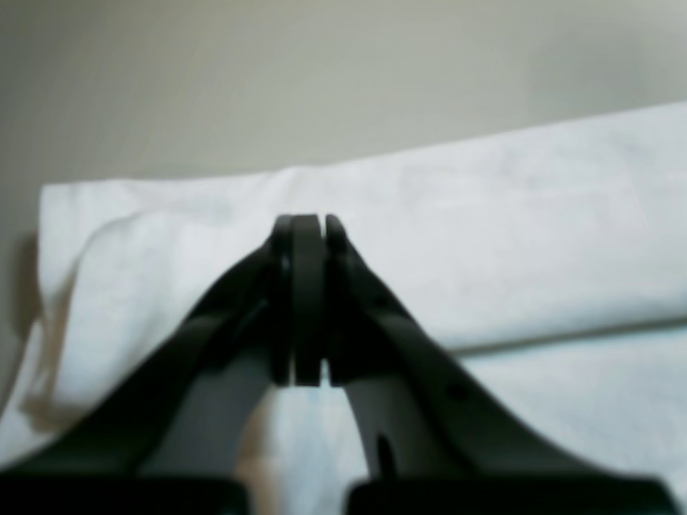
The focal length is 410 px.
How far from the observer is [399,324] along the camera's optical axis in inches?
3.20

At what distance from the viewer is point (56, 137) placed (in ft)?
0.718

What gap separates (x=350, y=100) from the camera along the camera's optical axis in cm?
21.2

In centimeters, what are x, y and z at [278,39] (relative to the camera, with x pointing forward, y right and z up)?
(24.1, -4.0, 13.1)

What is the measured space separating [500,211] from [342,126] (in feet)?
0.281

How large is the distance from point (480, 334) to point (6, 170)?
258mm

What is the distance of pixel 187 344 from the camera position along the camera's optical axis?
0.232ft

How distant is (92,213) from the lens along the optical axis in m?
0.187

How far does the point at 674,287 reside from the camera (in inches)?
6.20

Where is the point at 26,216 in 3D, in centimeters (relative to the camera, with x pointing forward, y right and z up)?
(19.7, -16.6, 2.2)

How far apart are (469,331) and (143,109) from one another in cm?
21.0

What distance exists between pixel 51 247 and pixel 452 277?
18.4 cm

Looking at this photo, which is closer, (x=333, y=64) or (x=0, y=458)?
(x=0, y=458)

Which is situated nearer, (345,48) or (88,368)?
(88,368)

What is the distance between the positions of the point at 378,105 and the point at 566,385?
14.9 cm

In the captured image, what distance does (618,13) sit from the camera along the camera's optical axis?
224 millimetres

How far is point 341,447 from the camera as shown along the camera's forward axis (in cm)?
13.9

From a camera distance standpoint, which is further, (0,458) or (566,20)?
(566,20)

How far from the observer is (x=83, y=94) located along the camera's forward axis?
0.233 meters

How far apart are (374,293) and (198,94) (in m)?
0.191

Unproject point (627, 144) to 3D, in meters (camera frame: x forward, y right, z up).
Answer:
(0.186, 0.122, 0.049)
